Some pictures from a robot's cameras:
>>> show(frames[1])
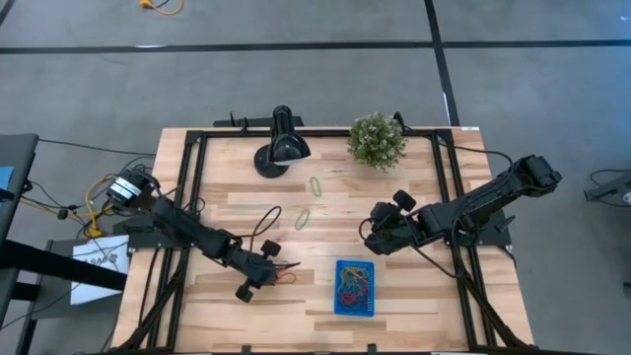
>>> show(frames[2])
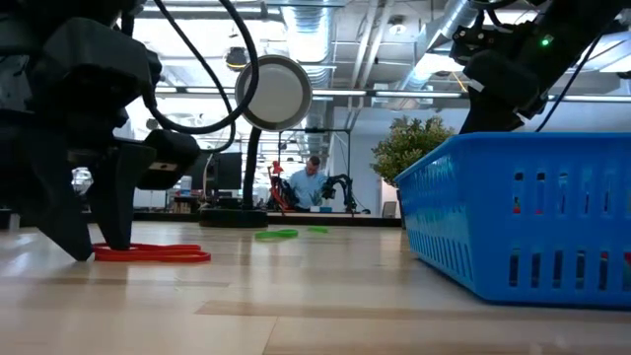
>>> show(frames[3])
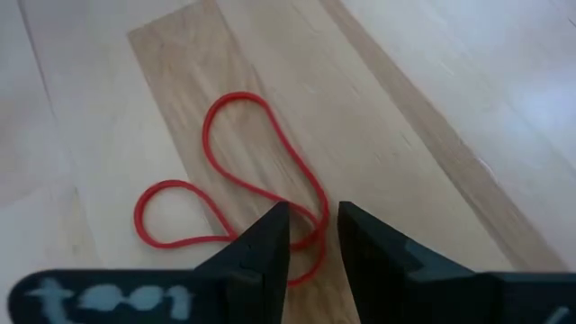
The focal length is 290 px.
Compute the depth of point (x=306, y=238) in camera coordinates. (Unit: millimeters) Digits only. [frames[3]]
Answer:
108
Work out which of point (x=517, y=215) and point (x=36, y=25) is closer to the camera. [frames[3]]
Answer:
point (x=517, y=215)
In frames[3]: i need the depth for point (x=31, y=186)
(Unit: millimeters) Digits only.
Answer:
120
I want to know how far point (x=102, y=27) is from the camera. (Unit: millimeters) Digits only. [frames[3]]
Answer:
141
